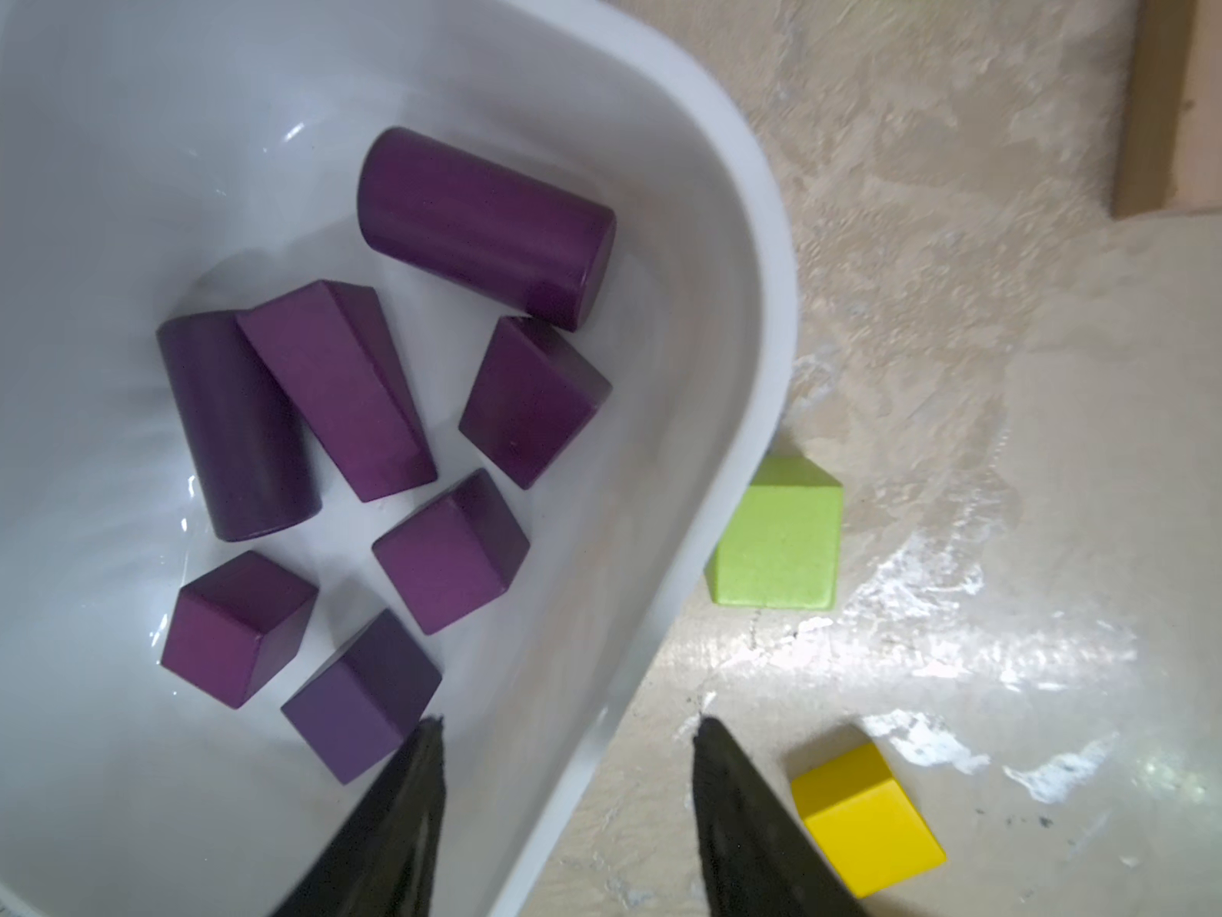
Q1. Horizontal direction for moving the purple cube located at column 238, row 623 to the yellow block located at column 869, row 831? (left/right)
A1. right

Q2. Can you confirm whether the purple cube located at column 238, row 623 is narrower than 2 centimeters?
A2. No.

Q3. To reach the yellow block located at column 869, row 831, which way would the purple bar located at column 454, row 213 need to slide across the image, right or left?
A3. right

